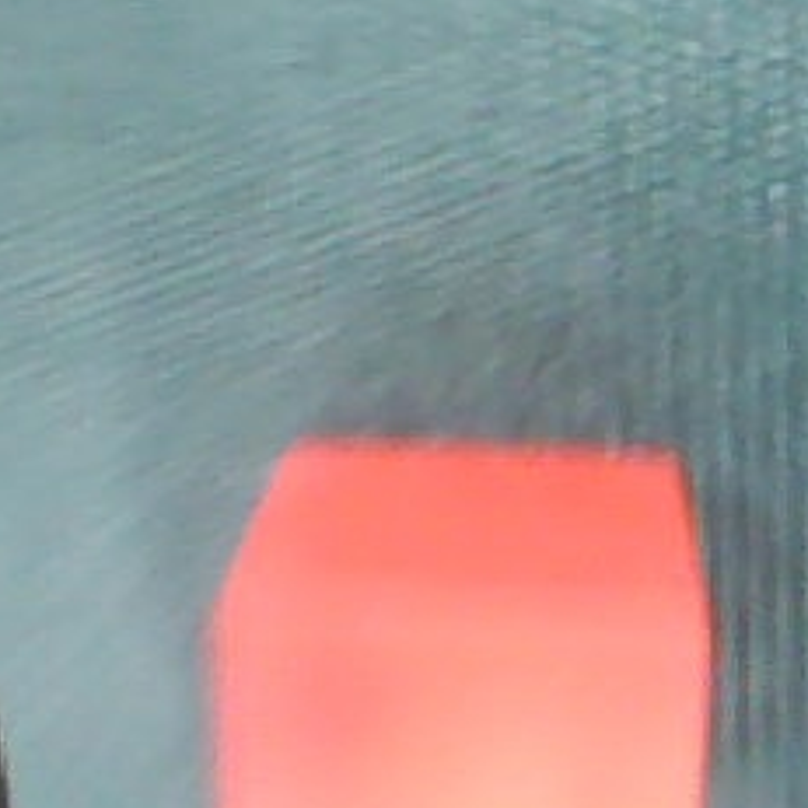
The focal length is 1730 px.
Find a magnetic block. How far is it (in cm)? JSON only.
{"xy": [463, 624], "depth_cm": 14.1}
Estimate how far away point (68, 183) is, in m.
0.159
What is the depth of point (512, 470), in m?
0.156
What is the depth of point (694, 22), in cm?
14.6
